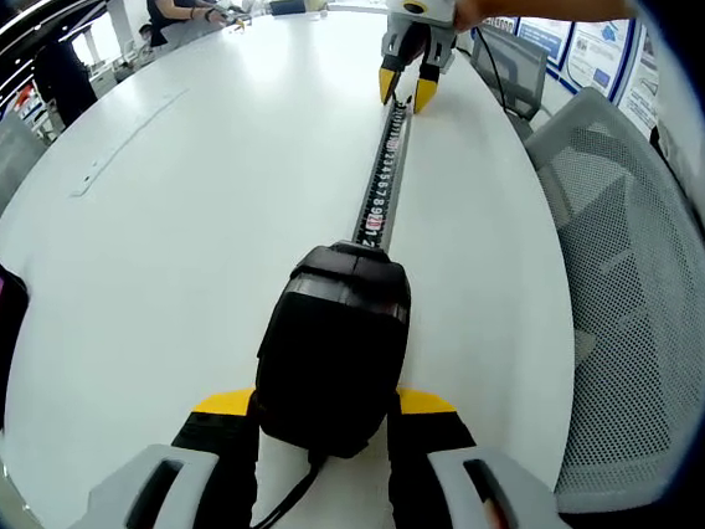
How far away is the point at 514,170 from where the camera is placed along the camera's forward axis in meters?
0.258

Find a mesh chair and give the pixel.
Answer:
(619,280)

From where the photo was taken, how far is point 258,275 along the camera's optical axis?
0.173 m

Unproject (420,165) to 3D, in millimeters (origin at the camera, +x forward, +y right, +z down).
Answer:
(240, 68, -97)

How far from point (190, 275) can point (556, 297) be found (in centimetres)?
30.4

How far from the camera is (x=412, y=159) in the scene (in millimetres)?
244

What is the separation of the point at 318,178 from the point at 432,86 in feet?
0.669

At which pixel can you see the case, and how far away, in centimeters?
(334, 342), 6.6 centimeters

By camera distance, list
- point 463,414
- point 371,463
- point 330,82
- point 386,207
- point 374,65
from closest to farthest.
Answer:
point 371,463 < point 463,414 < point 386,207 < point 330,82 < point 374,65

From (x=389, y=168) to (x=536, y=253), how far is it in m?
0.158

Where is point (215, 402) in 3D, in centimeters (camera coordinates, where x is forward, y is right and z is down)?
(8.0, -5.1, 5.3)

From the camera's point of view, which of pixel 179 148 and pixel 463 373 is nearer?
pixel 463 373

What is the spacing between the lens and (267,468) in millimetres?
110

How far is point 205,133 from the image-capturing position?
0.260 m

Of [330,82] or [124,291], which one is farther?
[330,82]

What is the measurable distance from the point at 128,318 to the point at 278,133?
0.778 ft

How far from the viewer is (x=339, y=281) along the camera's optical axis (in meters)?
0.071

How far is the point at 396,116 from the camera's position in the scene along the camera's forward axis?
26.7cm

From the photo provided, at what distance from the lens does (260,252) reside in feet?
0.597
